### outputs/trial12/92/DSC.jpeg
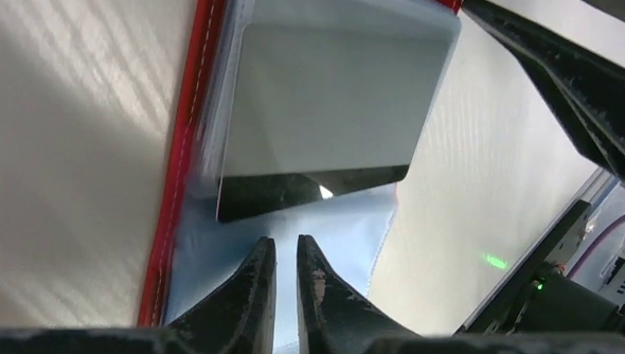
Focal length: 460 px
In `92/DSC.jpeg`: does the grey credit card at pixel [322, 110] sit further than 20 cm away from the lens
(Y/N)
N
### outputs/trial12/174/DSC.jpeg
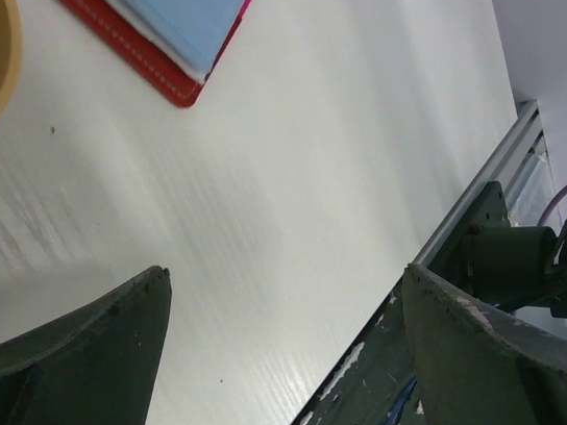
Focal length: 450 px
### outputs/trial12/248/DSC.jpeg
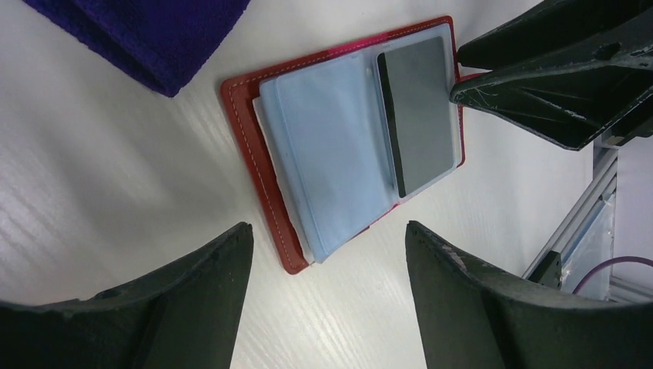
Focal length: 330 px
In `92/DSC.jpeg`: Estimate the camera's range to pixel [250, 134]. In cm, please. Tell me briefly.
The depth is 12.1 cm.
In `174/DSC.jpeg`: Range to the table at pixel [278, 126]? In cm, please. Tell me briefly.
It's roughly 23.2 cm from the lens.
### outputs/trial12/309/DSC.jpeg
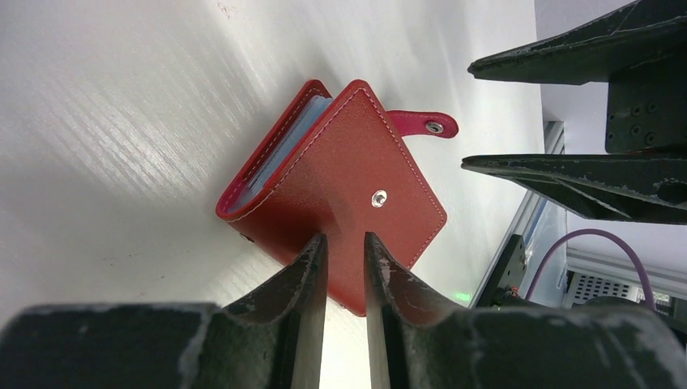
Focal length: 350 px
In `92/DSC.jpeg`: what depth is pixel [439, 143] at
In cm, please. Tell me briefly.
Around 21.0 cm.
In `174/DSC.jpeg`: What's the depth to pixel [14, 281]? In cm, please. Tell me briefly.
It's roughly 14.3 cm from the lens.
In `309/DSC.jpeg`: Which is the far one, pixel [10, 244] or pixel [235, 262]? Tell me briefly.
Pixel [235, 262] is farther.
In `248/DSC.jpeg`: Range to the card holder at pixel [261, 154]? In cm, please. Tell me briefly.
About 15.5 cm from the camera.
